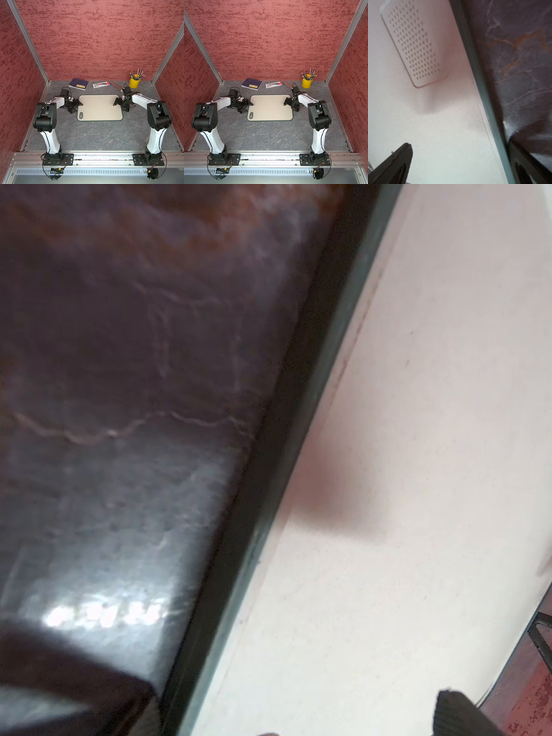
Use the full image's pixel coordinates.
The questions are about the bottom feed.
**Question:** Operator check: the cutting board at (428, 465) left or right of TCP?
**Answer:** right

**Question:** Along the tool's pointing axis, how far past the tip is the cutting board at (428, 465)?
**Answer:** 52 mm

